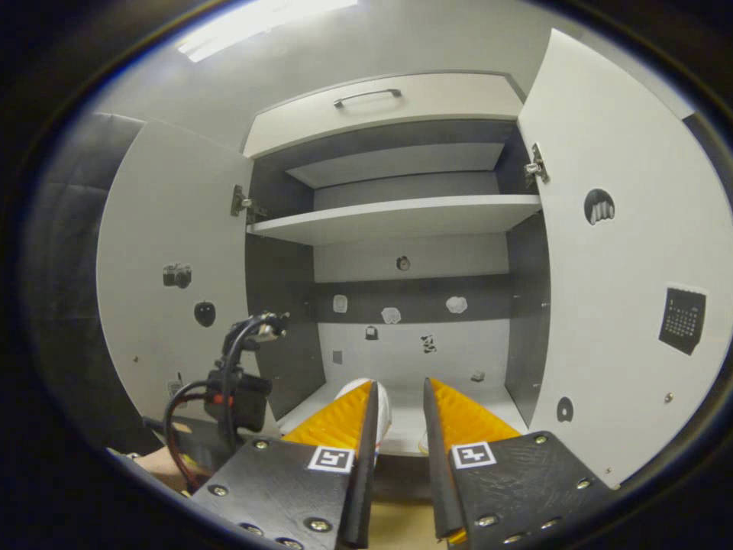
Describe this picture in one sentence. A fisheye view past two orange-and-black gripper fingers shows an open two-door cabinet with a shelf inside, a drawer on top, and small grey stickers on its doors and back.
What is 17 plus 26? 43
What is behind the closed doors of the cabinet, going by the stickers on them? The cabinet doors are actually open.
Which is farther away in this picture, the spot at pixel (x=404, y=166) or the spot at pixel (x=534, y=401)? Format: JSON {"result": "spot at pixel (x=404, y=166)"}
